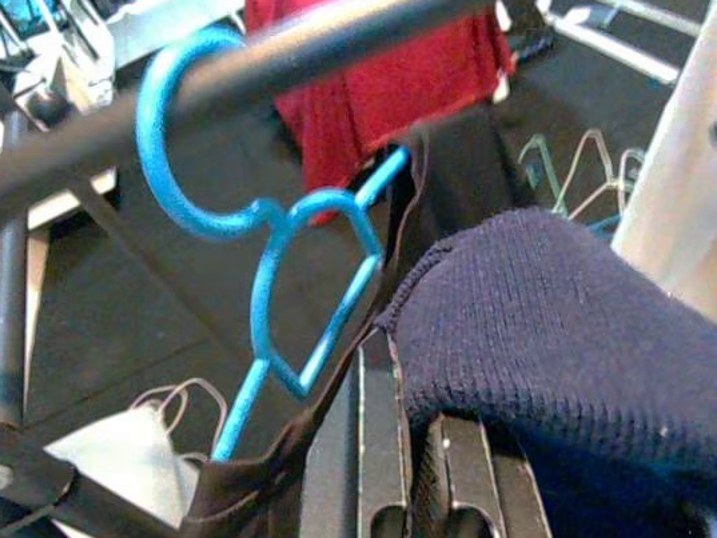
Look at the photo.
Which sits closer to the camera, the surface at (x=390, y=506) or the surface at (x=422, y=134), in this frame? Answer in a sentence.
The nearer one is the surface at (x=390, y=506).
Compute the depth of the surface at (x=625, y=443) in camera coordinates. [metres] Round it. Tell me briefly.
0.07 m, roughly.
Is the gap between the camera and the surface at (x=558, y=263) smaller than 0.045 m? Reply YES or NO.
NO
